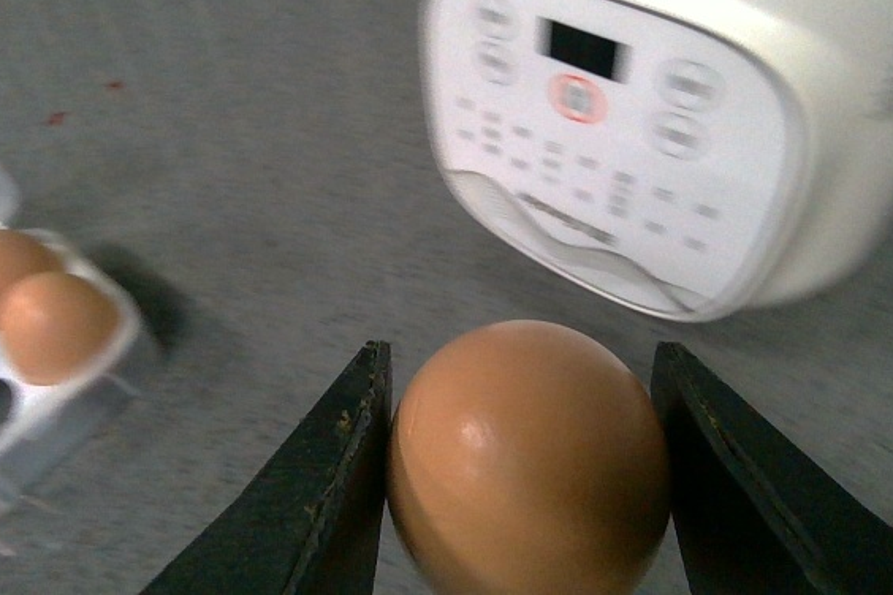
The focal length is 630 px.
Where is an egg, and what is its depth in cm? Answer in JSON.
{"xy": [528, 485], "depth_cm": 7.5}
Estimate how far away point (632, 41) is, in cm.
19.2
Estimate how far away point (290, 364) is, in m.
0.285
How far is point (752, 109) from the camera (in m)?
0.179
